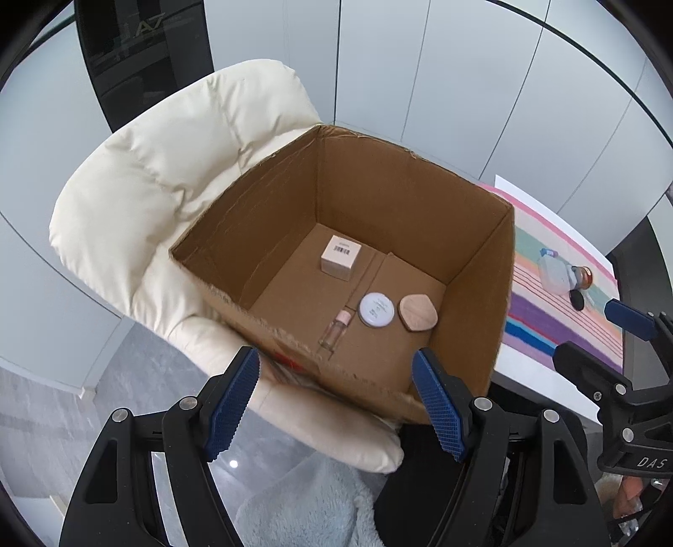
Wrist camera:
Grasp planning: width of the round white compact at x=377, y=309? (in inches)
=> ~2.3 in
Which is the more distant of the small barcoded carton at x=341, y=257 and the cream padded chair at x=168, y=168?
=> the small barcoded carton
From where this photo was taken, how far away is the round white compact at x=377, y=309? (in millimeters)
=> ~396 mm
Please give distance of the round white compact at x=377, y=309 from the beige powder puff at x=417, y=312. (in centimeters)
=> ~6.9 cm
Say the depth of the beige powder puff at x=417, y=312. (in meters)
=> ~0.402 m
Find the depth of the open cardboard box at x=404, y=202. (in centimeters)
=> ~36.0 cm
